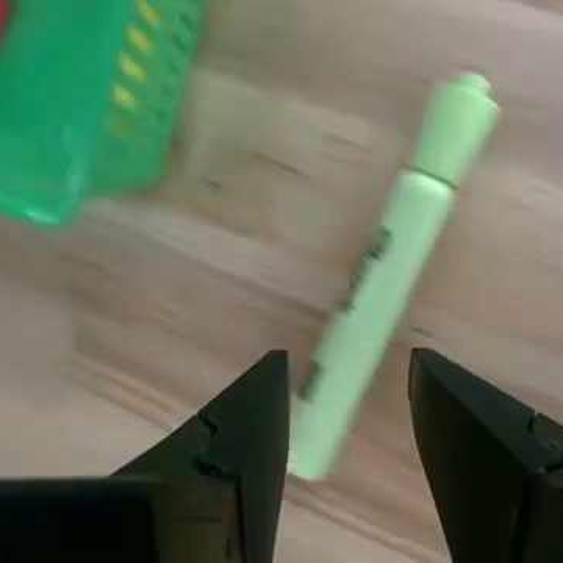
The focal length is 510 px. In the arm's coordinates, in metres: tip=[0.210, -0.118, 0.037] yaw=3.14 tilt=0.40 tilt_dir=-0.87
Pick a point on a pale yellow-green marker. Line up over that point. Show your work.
Pale yellow-green marker: pixel (383, 274)
Going straight down, the gripper lands at: (376, 339)
Offset right in the image ≈ 0.002 m
Offset up in the image ≈ 0.018 m
Image right, in the arm's axes = (cos(yaw), sin(yaw)) = (cos(3.14), sin(3.14)) = (-1.000, 0.002)
Image up, in the arm's axes = (-sin(yaw), cos(yaw)) = (-0.002, -1.000)
Move = offset right × image right + offset up × image up = 0.002 × (-1.000, 0.002) + 0.018 × (-0.002, -1.000) = (-0.002, -0.018) m
Target = tip + move = (0.210, -0.118) + (-0.002, -0.018) = (0.208, -0.136) m
Distance to move = √((-0.002)² + (-0.018)²) = 0.018 m
Lined up to begin with (within 0.02 m)? 0.018 < 0.02, so yes
